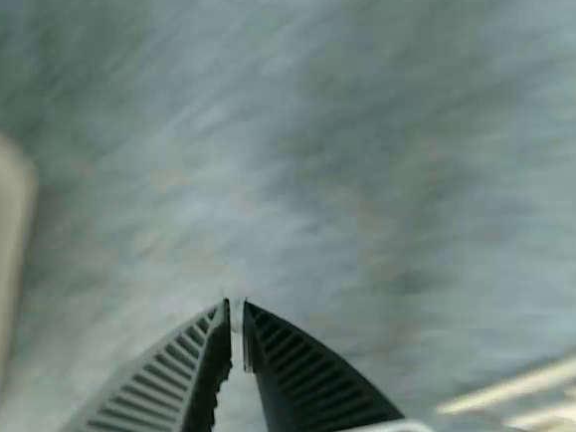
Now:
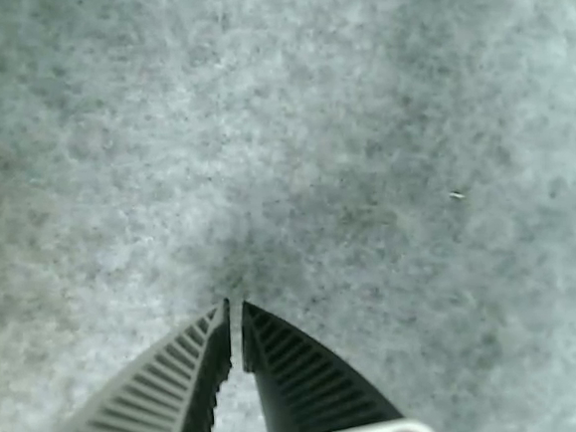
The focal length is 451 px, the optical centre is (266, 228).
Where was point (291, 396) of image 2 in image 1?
on the gripper
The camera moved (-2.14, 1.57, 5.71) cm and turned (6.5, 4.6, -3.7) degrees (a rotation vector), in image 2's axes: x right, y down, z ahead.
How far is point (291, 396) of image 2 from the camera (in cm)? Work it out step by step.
Same point in image 1: it moves with the camera, so can't triangulate
Estimated depth ≈ 8.4 cm
